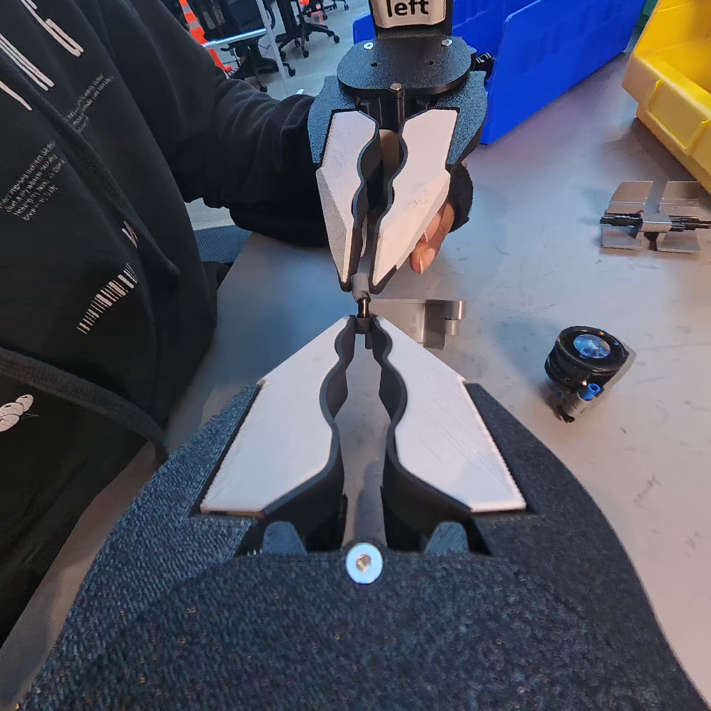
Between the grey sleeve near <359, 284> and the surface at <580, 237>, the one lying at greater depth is the surface at <580, 237>.
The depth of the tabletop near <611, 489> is 15.1 cm.
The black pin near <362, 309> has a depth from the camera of 14.3 cm.
